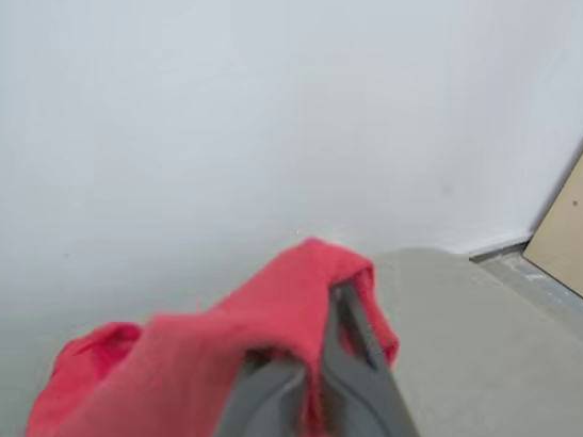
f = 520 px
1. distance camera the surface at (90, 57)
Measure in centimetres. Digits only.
48.2
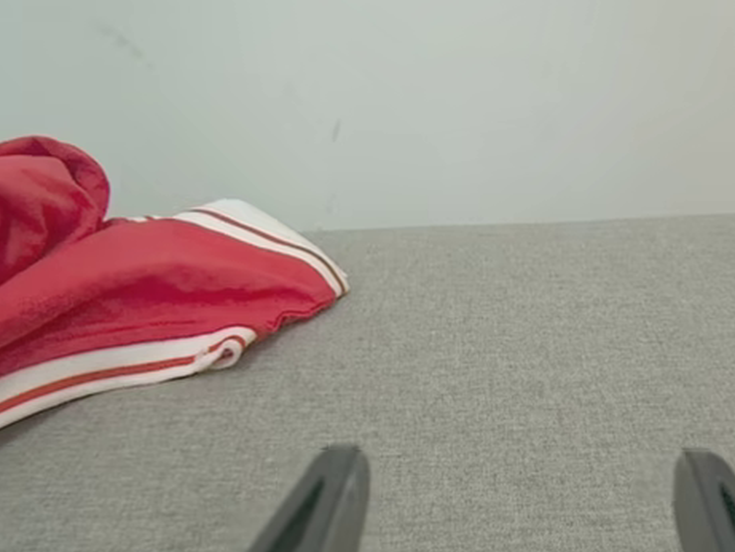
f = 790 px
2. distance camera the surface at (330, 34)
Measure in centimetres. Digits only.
65.2
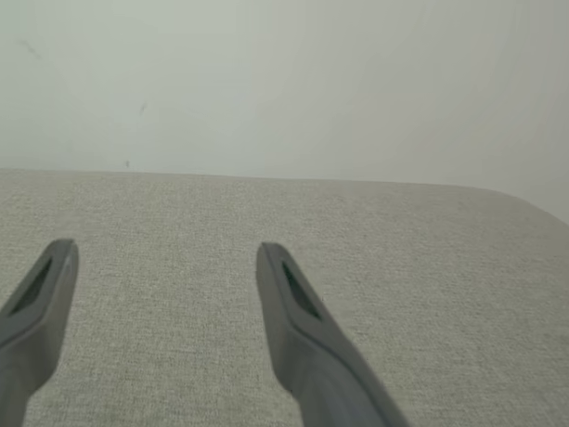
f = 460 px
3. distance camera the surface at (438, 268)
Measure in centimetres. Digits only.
32.9
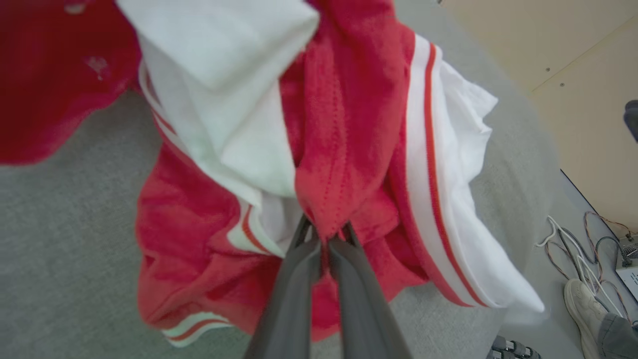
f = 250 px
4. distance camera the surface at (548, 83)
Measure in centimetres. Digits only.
88.8
